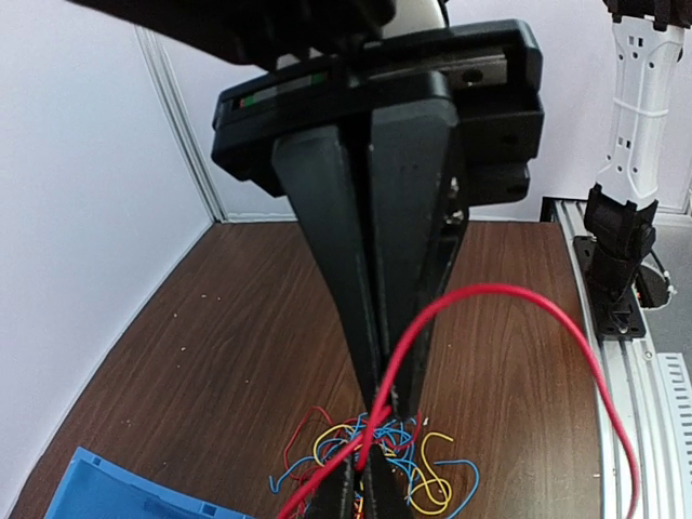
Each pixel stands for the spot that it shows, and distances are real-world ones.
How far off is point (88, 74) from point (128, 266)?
0.363 meters

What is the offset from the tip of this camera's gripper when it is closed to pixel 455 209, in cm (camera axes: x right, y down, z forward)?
(3.1, -7.2, 1.9)

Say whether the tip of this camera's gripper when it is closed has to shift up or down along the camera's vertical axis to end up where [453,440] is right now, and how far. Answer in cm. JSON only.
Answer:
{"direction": "down", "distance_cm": 11.4}

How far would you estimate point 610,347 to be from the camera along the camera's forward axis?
0.351m

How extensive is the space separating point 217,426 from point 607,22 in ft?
2.515

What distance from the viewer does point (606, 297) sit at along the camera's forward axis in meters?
0.393

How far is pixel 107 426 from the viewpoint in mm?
397

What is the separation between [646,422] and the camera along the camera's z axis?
0.272 metres

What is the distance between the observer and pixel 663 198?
49.0 centimetres

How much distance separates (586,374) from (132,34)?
923 millimetres

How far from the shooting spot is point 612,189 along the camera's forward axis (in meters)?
0.314

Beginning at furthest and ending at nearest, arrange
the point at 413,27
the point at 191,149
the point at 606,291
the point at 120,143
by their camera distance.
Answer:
the point at 191,149 > the point at 120,143 > the point at 606,291 > the point at 413,27

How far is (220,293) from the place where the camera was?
0.575 m

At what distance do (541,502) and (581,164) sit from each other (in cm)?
52.3

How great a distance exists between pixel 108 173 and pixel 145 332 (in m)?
0.290

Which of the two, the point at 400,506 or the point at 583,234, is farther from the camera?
the point at 583,234

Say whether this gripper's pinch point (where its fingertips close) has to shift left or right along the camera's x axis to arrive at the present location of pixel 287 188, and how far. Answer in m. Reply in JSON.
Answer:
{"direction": "left", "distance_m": 0.019}

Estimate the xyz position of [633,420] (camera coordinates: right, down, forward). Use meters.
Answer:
(0.288, 0.155, 0.279)

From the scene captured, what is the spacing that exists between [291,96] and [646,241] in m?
0.401

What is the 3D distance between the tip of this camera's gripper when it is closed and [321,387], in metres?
0.323

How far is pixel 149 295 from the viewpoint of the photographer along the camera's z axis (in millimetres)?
620

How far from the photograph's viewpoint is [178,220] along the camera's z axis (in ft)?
2.325

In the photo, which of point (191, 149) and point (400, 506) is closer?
point (400, 506)

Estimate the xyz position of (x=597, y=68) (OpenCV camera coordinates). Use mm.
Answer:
(370, -309, 413)

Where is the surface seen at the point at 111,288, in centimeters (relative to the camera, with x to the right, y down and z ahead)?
(-43.4, 3.1, 55.1)

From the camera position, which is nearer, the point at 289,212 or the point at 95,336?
the point at 95,336

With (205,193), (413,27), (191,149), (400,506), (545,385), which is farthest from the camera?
(205,193)
